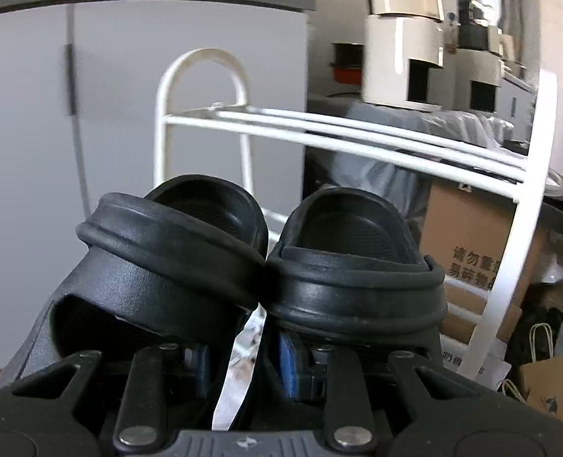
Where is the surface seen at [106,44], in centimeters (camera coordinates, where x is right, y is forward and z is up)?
(-27.0, 47.6, 29.9)

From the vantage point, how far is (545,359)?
0.54 meters

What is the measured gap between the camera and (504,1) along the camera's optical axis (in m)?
1.77

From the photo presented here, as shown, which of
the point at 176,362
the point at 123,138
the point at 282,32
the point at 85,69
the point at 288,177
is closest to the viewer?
the point at 176,362

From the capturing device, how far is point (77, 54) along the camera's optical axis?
1.489ft

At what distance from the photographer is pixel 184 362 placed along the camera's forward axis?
0.303 ft

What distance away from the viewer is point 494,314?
0.22 m

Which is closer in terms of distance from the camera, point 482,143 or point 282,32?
point 282,32

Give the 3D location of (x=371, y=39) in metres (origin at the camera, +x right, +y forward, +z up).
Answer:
(0.237, 0.818, 0.480)

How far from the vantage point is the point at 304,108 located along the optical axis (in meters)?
0.77

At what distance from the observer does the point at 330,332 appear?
0.346 feet

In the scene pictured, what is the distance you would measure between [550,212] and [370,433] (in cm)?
58.3

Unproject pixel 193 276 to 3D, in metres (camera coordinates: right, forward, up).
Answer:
(-0.025, 0.100, -0.013)

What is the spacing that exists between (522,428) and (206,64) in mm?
663

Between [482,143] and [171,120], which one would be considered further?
[482,143]

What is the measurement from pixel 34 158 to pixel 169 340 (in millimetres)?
532

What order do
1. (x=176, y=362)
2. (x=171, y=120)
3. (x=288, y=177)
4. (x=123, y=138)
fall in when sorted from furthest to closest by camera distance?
1. (x=288, y=177)
2. (x=123, y=138)
3. (x=171, y=120)
4. (x=176, y=362)

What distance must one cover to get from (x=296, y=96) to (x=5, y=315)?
73.1 cm

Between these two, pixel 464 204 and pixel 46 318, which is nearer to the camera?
pixel 46 318

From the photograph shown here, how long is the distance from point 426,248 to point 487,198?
0.18 m

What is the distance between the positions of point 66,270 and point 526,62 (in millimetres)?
2863

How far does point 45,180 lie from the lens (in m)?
0.49

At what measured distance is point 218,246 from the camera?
0.10m
